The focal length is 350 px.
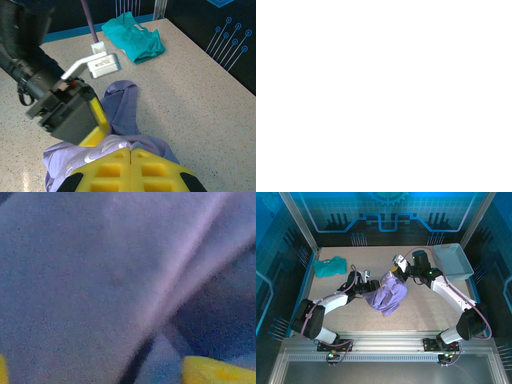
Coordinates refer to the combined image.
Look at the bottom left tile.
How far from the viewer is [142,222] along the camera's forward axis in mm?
101

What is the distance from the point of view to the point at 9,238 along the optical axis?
0.357 ft

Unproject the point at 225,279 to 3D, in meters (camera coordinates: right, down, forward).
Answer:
(0.030, -0.003, 0.113)

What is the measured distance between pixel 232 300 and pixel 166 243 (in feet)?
0.098

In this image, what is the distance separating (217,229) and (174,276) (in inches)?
0.94

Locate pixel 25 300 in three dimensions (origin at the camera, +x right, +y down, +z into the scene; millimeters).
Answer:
(-31, 4, 103)

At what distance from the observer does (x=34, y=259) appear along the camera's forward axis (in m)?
0.105

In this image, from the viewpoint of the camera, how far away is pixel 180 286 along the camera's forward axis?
104 mm

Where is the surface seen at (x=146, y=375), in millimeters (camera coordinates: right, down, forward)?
(5, 22, 94)

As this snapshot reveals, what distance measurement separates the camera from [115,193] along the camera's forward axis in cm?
10.2

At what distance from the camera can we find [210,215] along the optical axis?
0.348 feet

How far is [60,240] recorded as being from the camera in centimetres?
10.4

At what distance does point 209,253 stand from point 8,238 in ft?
0.207

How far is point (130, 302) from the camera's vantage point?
9.6 centimetres

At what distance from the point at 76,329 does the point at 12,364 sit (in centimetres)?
2.1

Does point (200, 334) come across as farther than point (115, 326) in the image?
Yes

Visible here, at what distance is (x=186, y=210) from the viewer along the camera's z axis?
0.337 ft

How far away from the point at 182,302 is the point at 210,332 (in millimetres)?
13
